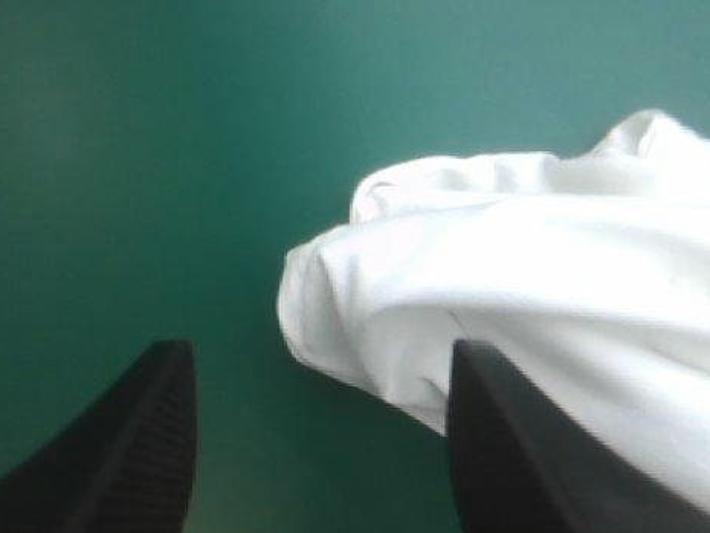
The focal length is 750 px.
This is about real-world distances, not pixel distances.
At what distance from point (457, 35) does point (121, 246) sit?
123 millimetres

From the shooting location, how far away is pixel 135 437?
0.09m

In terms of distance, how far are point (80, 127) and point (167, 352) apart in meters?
0.16

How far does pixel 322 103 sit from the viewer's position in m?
0.23

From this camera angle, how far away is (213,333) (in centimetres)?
22.9

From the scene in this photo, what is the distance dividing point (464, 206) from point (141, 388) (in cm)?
11.6

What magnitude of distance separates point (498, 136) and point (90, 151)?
12.9 centimetres

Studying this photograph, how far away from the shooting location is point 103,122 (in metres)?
0.24

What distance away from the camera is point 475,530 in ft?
0.36

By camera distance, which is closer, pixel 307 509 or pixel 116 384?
pixel 116 384

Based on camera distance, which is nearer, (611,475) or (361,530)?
(611,475)

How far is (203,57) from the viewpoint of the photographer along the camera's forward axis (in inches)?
9.30

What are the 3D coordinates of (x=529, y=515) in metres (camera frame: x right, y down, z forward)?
(0.019, 0.027, 0.086)

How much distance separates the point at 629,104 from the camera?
8.48 inches

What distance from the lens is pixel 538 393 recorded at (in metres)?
0.10

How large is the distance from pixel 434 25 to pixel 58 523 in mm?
190

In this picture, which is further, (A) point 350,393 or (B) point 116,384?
(A) point 350,393

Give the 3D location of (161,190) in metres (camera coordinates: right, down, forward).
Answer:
(-0.061, -0.024, 0.234)

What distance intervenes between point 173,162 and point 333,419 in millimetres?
93

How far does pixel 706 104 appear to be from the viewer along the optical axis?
21.2cm

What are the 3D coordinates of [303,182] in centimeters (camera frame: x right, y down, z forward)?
(-1.6, -2.6, 22.8)
